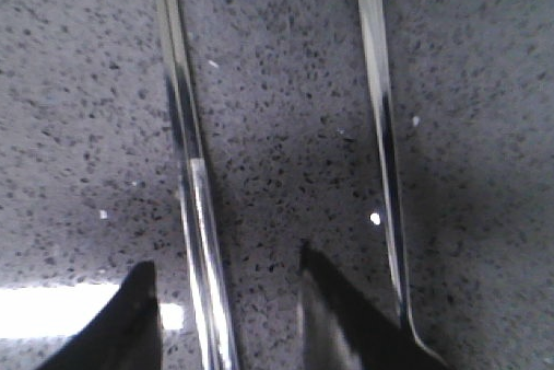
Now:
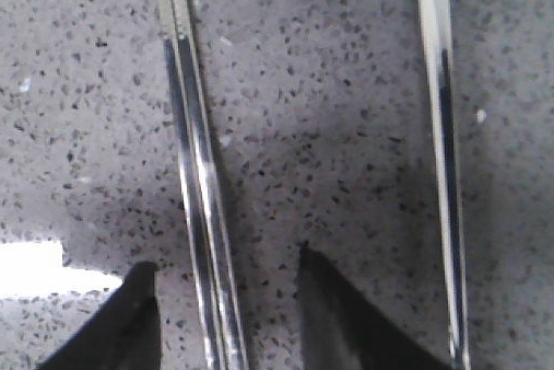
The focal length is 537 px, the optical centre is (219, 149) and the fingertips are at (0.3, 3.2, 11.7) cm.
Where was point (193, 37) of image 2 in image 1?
[187, 61]
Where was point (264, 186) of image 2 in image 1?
[245, 179]
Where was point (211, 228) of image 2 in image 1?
[202, 215]
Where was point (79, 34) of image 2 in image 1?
[96, 59]
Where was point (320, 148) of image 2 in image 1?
[289, 147]
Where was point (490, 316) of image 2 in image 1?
[431, 284]
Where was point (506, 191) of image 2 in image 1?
[439, 180]
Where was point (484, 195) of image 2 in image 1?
[421, 184]
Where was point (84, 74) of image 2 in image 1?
[100, 91]
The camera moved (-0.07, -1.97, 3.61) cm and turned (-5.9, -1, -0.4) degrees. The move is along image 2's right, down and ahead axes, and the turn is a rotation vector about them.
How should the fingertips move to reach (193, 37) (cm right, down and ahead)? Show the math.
Same point in image 1: (187, 61)
Lens distortion: small
Without the rotation = (187, 61) rotated by (5.9, 1, 0.4) degrees = (197, 3)
Shift in y = 3 - 37 = -34 px
Pixels from centre = 3 - 149 = -146 px
Depth = (focal length · move down - pixels from centre · move ahead) / shift = (537 · (-1.97) - (-146) · 3.61) / (-34) = (-1057.89 - (-527.06)) / (-34) = -530.83 / (-34) = 15.6 cm
Right of the camera = (x - centre x) · depth / focal length = (193 - 219) · 15.6 / 537 = -0.8 cm
Down from the camera = (y - centre y) · depth / focal length = (37 - 149) · 15.6 / 537 = -3.3 cm
From the fingertips = (right, down, depth) - fingertips = (-0.8, -3.3, 15.6) - (0.3, 3.2, 11.7) = (-1.1, -6.5, 3.9) cm
Would closing now pinch that exact spot? no
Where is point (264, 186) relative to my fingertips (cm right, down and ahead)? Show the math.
Same point in image 1: (245, 179)
Lens distortion: small
Without the rotation = (245, 179) rotated by (5.9, 1, 0.4) degrees = (254, 124)
Shift in y = 124 - 186 = -62 px
Pixels from centre = 124 - 149 = -25 px
Depth = (focal length · move down - pixels from centre · move ahead) / shift = (537 · (-1.97) - (-25) · 3.61) / (-62) = (-1057.89 - (-90.25)) / (-62) = -967.64 / (-62) = 15.6 cm
Right of the camera = (x - centre x) · depth / focal length = (264 - 219) · 15.6 / 537 = 1.3 cm
Down from the camera = (y - centre y) · depth / focal length = (186 - 149) · 15.6 / 537 = 1.1 cm
From the fingertips = (right, down, depth) - fingertips = (1.3, 1.1, 15.6) - (0.3, 3.2, 11.7) = (1.0, -2.1, 3.9) cm
Would closing now pinch that exact spot? no
